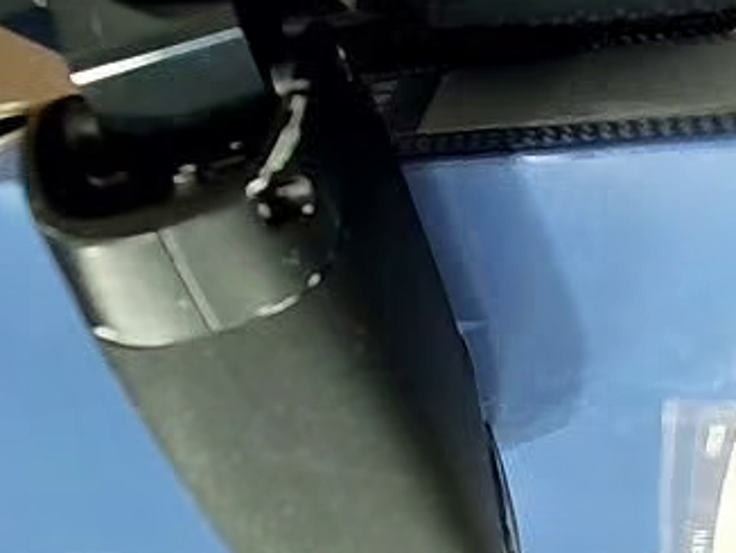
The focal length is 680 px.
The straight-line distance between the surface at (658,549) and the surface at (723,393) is 47 mm.
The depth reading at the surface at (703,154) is 75 mm.
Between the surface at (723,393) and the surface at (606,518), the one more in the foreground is the surface at (723,393).
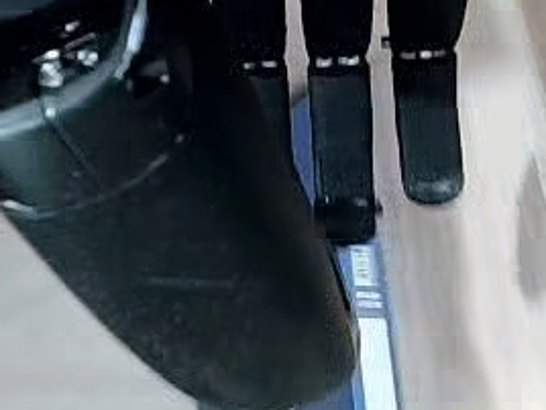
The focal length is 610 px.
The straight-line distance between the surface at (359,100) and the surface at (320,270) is 82 mm.
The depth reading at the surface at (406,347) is 308 mm.
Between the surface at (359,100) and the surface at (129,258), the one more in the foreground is the surface at (129,258).
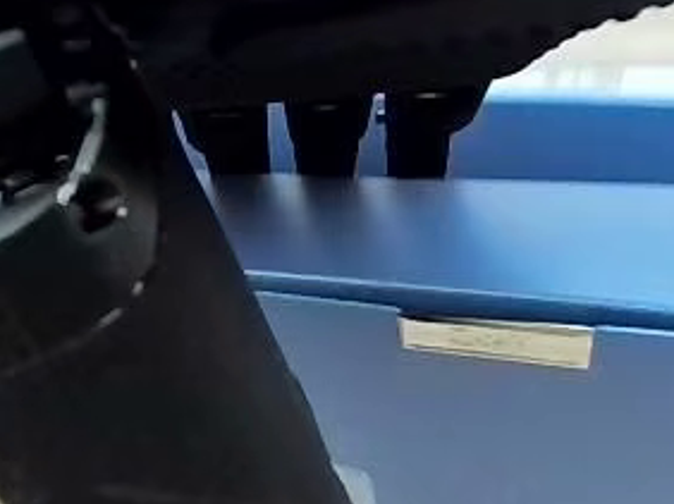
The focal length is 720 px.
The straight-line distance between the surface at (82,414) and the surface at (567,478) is 109 mm.
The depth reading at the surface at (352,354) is 137 mm.
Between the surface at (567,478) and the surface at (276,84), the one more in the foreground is the surface at (276,84).
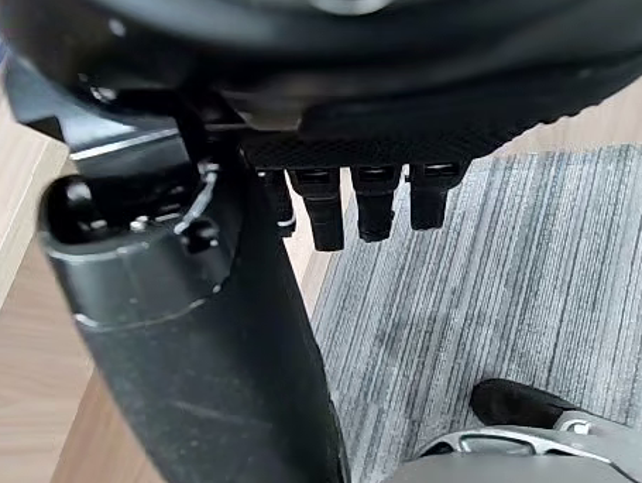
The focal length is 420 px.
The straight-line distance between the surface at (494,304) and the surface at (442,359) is 105 mm.
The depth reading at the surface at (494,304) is 582 mm.
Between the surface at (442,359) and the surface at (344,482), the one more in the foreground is the surface at (344,482).
